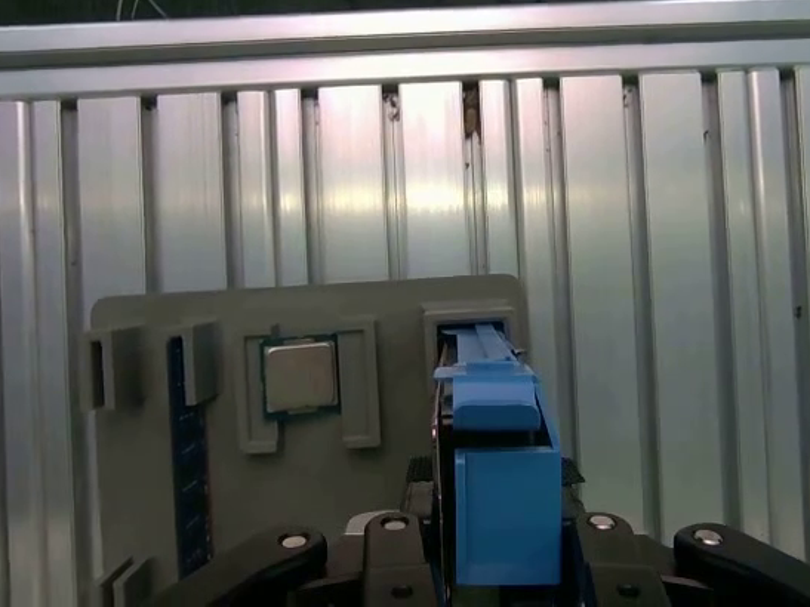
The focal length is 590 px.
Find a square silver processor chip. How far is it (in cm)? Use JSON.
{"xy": [299, 366], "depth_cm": 27.0}
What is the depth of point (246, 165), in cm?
29.1
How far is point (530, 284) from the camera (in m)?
0.290
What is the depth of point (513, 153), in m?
0.293
